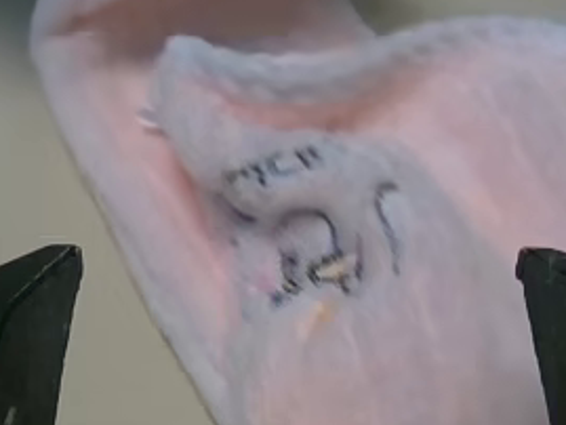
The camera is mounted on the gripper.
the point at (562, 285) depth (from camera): 11.4 cm
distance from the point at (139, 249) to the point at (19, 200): 4.4 cm
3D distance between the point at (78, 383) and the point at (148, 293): 3.2 cm
